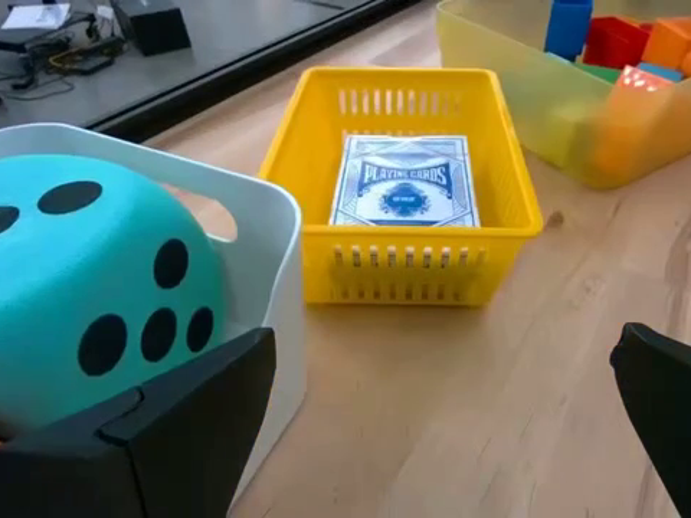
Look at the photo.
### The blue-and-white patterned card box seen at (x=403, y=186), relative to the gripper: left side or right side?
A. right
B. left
B

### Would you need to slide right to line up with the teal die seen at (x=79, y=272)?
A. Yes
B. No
B

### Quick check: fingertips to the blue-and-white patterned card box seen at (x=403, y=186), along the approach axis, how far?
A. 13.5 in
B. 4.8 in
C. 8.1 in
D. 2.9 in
B

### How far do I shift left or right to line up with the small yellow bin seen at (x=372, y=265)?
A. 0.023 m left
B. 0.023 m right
A

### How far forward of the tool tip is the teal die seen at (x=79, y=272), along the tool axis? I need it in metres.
0.015 m

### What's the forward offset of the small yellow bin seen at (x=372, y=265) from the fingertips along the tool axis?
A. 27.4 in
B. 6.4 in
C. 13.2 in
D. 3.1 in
D

